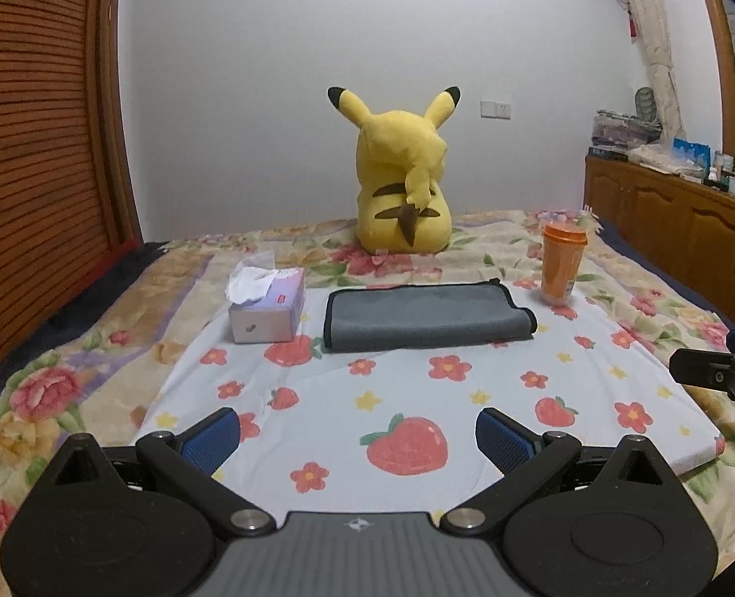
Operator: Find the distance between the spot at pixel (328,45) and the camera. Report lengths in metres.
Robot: Around 1.477 m.
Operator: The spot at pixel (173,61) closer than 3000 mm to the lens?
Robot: yes
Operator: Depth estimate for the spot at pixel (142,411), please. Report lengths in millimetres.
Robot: I'd estimate 397 mm.
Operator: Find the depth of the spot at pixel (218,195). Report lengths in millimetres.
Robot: I'd say 1757 mm.
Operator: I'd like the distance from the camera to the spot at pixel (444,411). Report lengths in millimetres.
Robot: That's 367 mm.
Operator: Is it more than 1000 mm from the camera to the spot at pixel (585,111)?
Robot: yes
